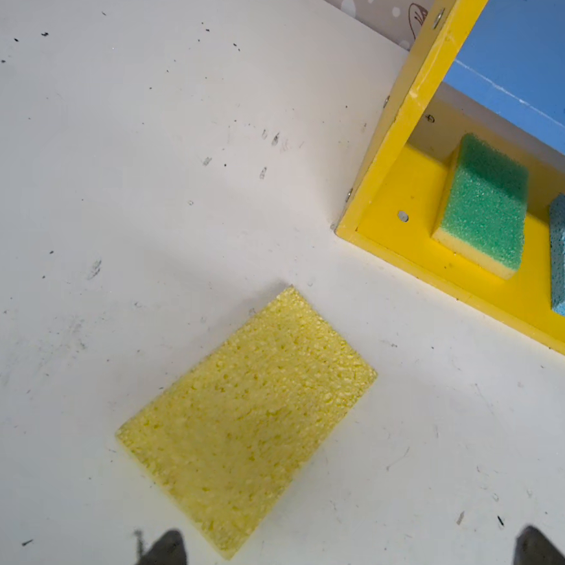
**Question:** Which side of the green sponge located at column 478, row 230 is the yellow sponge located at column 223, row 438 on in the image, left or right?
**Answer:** left

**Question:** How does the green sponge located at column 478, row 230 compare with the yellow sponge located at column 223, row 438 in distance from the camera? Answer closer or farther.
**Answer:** farther

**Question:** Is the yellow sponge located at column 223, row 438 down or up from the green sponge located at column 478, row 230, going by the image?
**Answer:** down

